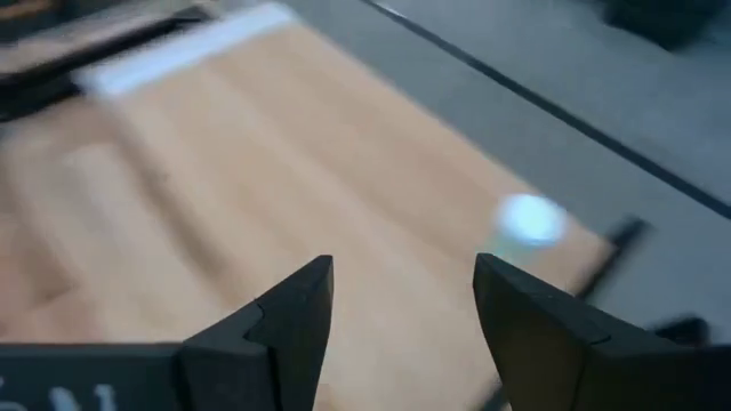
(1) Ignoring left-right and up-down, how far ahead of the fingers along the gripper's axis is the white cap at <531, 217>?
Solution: 142 millimeters.
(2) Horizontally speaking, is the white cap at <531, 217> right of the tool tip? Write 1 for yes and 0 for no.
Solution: 1
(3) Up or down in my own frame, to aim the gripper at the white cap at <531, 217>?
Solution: Down.
